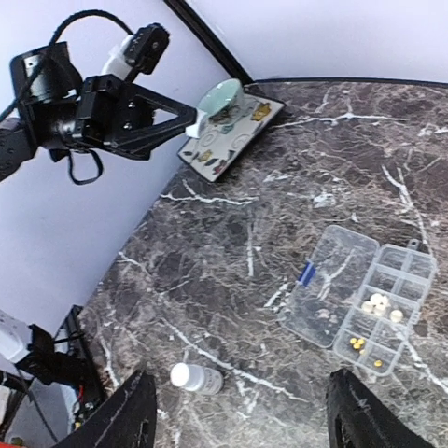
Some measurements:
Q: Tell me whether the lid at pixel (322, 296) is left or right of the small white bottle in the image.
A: Right.
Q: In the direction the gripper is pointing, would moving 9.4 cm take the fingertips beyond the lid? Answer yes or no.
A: No.
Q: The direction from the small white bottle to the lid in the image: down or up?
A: Up.
